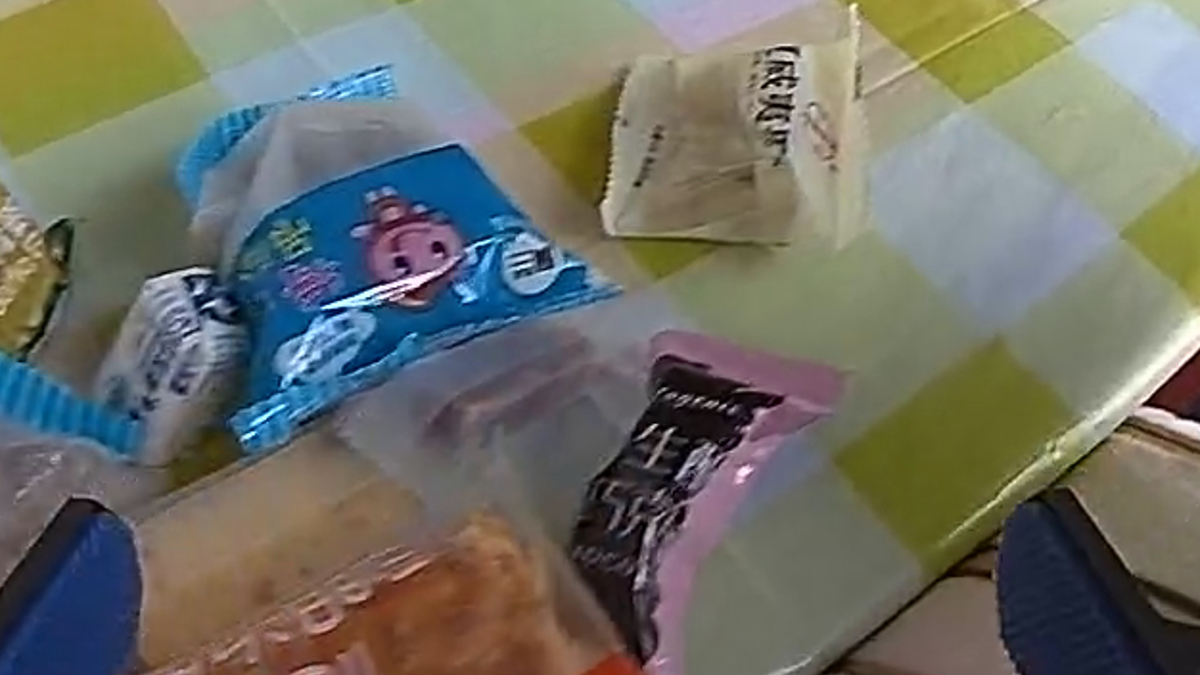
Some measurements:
Give me the width of the small yellow packet near column 740, row 144, please. I need it in centimetres. Number only.
5.8
